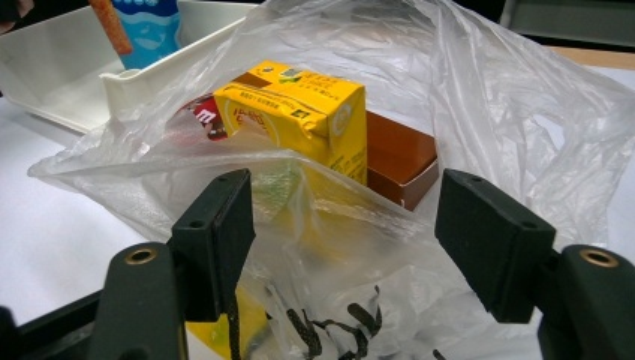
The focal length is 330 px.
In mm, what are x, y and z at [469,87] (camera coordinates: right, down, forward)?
(88, -53, 187)

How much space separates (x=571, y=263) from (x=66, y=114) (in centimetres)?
49.4

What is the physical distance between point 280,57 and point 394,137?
0.17m

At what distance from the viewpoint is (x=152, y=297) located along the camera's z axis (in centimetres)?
5.3

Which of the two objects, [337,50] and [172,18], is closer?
[337,50]

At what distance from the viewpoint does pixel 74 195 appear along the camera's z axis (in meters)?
0.28

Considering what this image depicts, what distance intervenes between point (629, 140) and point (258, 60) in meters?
0.27

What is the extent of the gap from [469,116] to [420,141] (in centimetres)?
3.0

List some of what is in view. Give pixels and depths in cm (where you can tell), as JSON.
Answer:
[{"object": "clear plastic bag", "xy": [479, 96]}, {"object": "yellow carton", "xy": [300, 113], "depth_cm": 13.5}]

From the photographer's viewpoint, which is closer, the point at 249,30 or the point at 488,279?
the point at 488,279

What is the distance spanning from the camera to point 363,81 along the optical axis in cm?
32.3

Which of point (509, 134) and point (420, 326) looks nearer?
point (420, 326)

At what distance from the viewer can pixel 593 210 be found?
13.6cm

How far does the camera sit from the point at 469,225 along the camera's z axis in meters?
0.09

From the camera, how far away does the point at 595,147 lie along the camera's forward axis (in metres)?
0.15

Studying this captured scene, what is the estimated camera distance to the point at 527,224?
0.07 meters

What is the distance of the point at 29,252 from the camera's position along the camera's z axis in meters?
0.24

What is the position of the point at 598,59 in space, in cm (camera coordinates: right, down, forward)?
(33.4, -14.3, 38.3)
